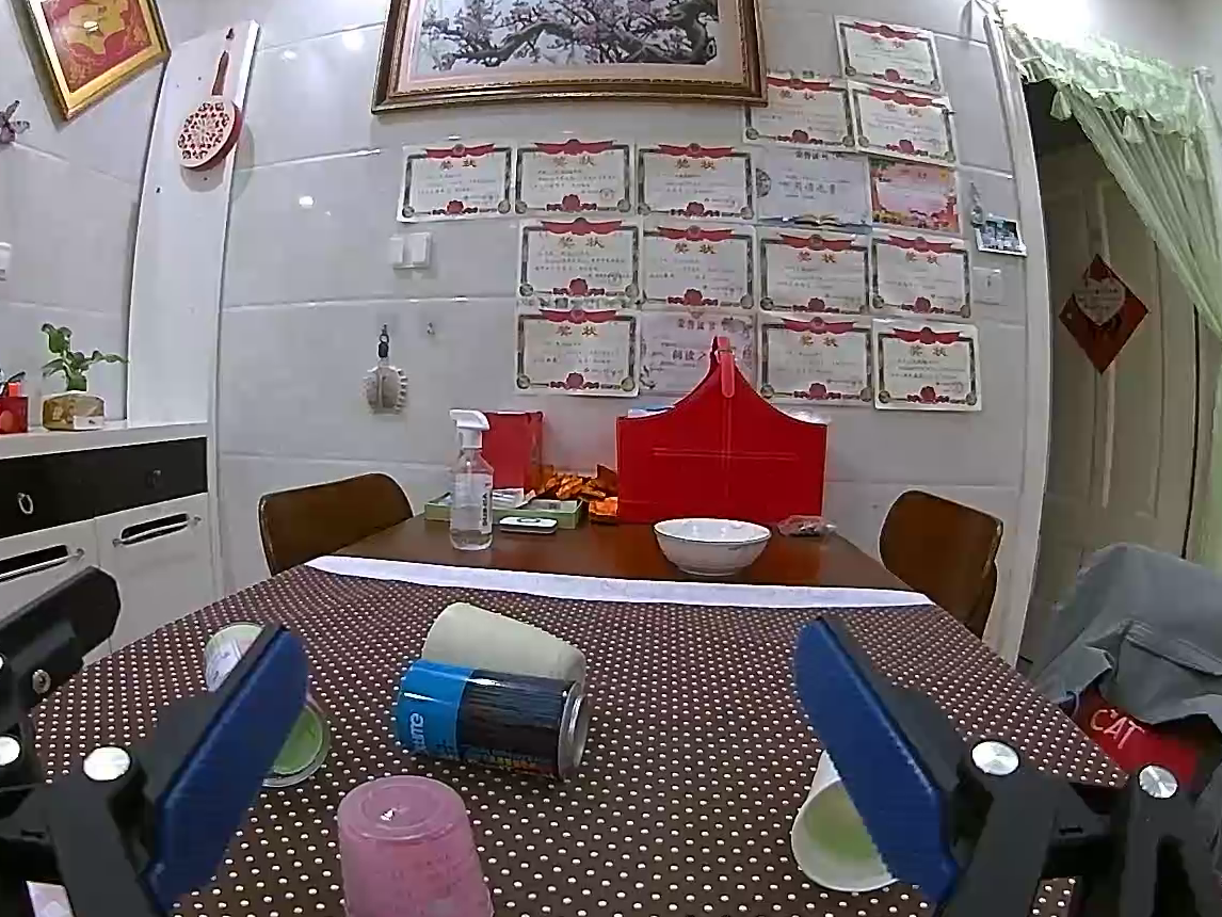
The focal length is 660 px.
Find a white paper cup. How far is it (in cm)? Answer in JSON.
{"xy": [834, 850], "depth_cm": 27.4}
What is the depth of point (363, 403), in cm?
157.0
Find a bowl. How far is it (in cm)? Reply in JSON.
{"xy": [709, 547], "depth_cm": 86.5}
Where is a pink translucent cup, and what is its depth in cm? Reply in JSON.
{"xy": [414, 884], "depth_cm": 22.1}
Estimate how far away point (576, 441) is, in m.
1.494
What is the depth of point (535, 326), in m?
1.495
